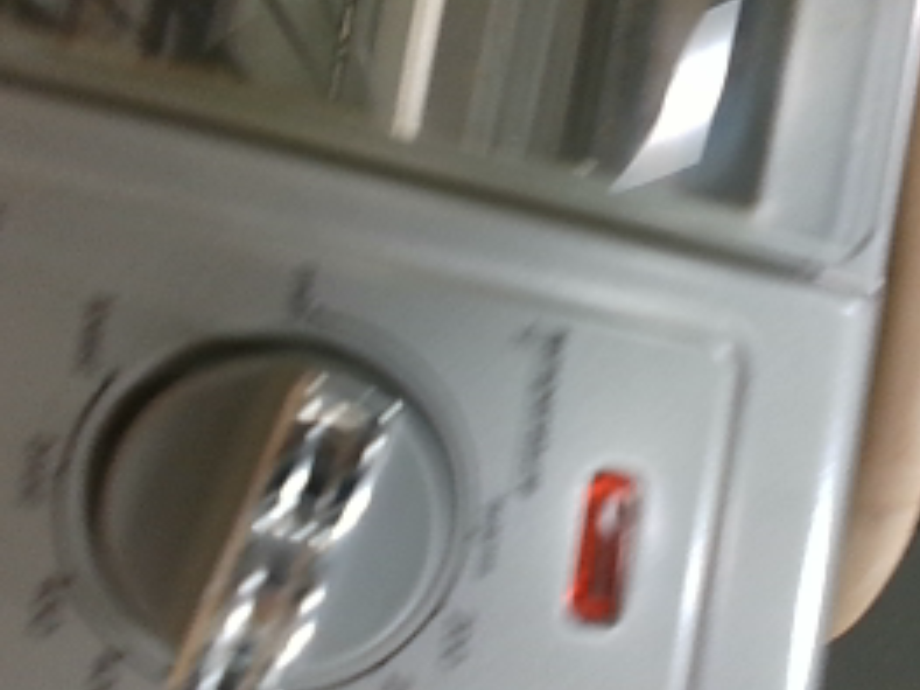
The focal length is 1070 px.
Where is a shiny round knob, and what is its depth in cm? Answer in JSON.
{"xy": [257, 523], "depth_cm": 9.7}
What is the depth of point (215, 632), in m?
0.10
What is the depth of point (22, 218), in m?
0.11
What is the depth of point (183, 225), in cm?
11.6
